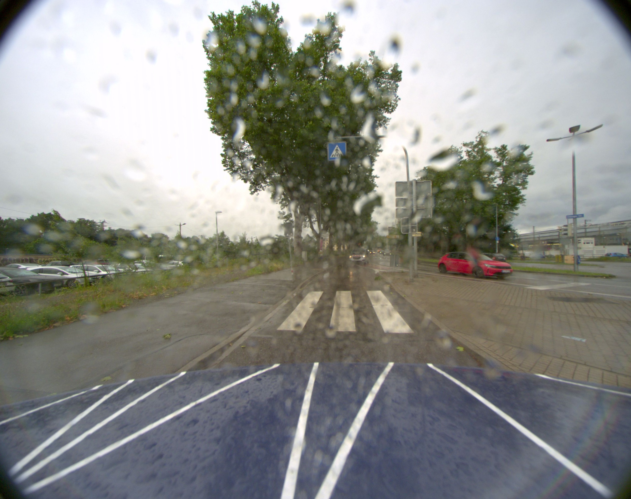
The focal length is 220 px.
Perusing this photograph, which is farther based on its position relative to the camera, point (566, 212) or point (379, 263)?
point (379, 263)

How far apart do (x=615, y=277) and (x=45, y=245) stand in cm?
11150

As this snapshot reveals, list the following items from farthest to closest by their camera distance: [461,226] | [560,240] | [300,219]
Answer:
1. [461,226]
2. [560,240]
3. [300,219]

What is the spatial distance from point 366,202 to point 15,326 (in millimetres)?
60766

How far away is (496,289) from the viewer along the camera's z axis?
24.7 feet

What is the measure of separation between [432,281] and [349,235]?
63.3 meters

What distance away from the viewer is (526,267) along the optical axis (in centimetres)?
1629

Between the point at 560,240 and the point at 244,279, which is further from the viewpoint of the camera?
the point at 560,240

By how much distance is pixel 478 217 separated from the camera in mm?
36746

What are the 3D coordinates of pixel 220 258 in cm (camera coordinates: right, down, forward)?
(-971, 61, 2231)

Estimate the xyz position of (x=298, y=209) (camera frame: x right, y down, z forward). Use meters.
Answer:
(-1.99, -4.70, 24.46)

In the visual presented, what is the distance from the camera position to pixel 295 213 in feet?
79.6

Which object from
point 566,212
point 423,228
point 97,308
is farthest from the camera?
point 423,228

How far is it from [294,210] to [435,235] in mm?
49930

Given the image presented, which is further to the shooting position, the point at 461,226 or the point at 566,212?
the point at 461,226

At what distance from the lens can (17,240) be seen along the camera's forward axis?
71.3 m

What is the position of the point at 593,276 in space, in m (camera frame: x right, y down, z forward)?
(15.86, 1.39, 12.70)

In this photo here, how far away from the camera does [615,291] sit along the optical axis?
307 inches

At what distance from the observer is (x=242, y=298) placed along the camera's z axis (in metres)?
7.43

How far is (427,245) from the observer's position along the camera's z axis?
2816 inches

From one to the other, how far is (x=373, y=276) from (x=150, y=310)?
32.1 ft

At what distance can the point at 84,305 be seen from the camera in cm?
590

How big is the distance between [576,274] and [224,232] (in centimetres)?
3207
